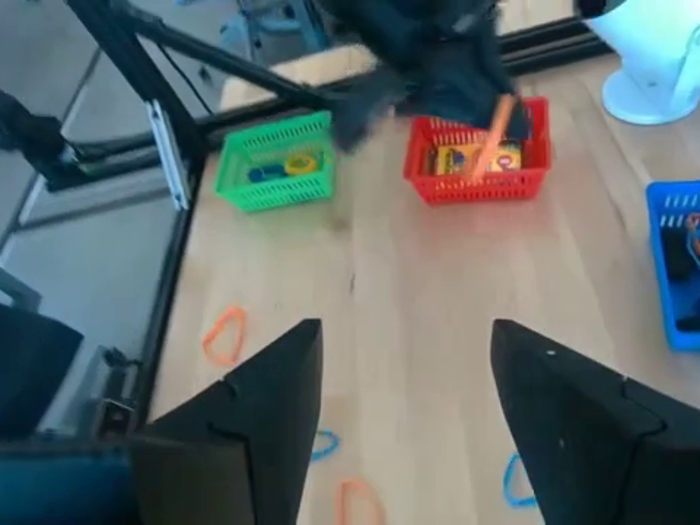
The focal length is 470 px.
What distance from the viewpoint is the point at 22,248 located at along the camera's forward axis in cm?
223.1

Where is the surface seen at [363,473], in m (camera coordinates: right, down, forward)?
(0.012, 0.185, 0.414)

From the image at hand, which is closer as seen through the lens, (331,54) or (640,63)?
(640,63)

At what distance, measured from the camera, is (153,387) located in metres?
0.54

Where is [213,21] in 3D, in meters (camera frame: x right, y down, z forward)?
(-0.698, -1.238, 2.432)

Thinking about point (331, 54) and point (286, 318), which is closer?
point (286, 318)

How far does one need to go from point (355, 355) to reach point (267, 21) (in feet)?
7.56

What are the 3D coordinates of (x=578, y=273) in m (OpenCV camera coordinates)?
(0.224, 0.011, 0.453)

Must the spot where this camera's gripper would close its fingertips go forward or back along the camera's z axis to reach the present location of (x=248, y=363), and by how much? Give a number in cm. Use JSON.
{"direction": "back", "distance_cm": 2.8}

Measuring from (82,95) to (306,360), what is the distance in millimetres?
3384

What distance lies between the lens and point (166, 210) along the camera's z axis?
80.49 inches

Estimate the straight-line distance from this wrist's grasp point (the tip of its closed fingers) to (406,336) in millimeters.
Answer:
371

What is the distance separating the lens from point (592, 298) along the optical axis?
43.5cm

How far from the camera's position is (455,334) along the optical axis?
459mm

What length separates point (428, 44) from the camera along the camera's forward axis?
28.1 centimetres

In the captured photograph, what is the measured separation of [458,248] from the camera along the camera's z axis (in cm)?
51.2

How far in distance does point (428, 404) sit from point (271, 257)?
0.878 ft

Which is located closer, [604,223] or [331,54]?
[604,223]

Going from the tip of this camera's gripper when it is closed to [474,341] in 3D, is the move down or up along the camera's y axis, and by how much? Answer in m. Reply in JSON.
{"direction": "down", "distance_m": 0.058}

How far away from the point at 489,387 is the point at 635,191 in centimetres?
26.3

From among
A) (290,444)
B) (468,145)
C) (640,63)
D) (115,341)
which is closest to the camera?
(290,444)

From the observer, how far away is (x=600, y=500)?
0.07 meters

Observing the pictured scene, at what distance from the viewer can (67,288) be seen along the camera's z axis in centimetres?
197.0

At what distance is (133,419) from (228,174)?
1.043 ft

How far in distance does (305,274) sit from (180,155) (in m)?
0.32

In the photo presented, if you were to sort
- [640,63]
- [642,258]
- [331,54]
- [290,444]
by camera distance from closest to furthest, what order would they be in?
[290,444], [642,258], [640,63], [331,54]

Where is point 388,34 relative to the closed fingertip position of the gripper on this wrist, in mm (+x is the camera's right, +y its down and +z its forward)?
(9, -157, 176)
